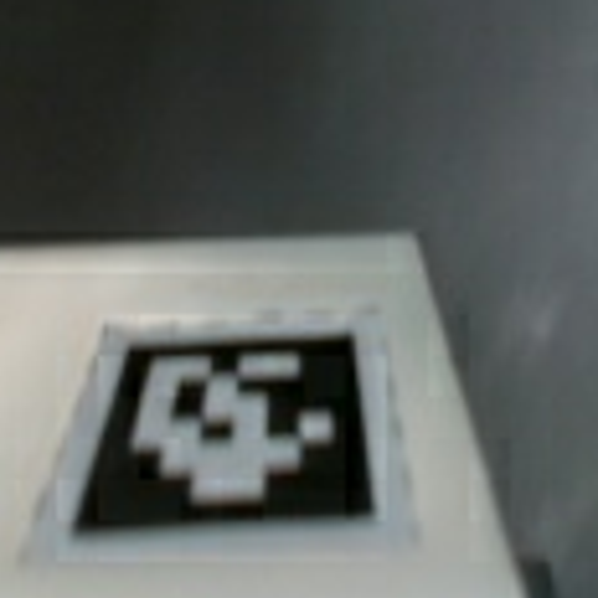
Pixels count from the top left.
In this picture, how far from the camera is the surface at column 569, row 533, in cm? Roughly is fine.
17
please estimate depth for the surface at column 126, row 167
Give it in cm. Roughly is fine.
15
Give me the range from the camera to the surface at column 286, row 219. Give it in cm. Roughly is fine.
15
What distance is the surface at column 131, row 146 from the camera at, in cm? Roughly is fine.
14
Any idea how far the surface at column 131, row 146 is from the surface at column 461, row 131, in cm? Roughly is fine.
6
